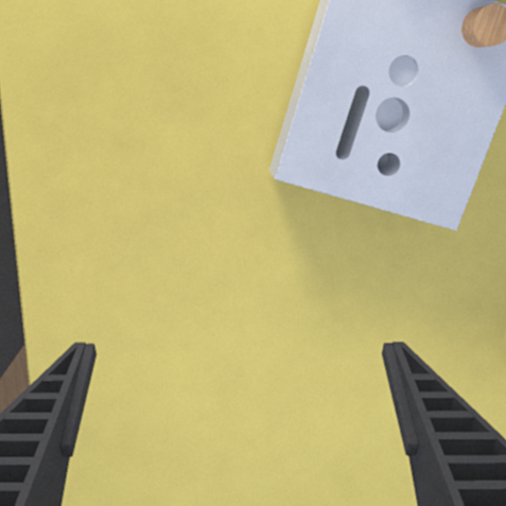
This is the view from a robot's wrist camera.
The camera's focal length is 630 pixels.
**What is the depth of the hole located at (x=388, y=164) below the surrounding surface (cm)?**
approximately 3.5 cm

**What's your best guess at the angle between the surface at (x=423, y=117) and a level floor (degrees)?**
approximately 0°

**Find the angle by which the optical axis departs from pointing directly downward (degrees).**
approximately 16°

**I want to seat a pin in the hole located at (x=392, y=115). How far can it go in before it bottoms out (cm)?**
approximately 1.9 cm

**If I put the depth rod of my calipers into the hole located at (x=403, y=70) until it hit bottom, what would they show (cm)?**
approximately 0.6 cm

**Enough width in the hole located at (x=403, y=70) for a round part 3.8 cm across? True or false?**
false

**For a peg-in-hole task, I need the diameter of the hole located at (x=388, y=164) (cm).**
approximately 1.8 cm

